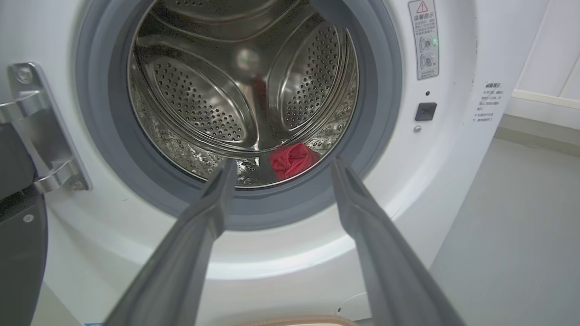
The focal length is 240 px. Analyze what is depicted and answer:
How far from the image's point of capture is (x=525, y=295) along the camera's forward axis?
1.883 ft

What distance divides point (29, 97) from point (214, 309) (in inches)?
15.07

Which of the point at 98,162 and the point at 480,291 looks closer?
the point at 98,162

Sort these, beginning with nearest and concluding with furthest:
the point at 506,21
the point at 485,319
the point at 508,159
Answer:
the point at 506,21 < the point at 485,319 < the point at 508,159

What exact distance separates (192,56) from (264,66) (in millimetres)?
193

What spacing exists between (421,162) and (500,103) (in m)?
0.111

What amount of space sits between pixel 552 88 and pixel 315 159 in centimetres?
171.7

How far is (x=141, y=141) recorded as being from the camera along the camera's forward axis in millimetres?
314

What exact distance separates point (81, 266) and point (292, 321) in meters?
0.320

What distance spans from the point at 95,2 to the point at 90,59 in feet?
0.161

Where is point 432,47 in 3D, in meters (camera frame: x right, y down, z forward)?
(0.150, -0.122, 0.246)

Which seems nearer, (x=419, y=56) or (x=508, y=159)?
(x=419, y=56)

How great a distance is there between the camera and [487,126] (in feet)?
0.944

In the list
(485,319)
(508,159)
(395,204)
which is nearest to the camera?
(395,204)

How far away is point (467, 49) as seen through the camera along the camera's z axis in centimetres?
24.0

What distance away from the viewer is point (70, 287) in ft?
1.098

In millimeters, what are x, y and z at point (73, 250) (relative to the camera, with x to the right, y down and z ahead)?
(-275, 111, 299)

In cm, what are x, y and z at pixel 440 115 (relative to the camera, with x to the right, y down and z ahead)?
(18.3, -5.7, 29.0)

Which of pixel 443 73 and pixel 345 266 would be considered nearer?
pixel 443 73

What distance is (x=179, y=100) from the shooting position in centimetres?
62.6

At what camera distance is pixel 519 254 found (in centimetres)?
67.3

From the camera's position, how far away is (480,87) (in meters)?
0.258

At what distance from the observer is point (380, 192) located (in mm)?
348
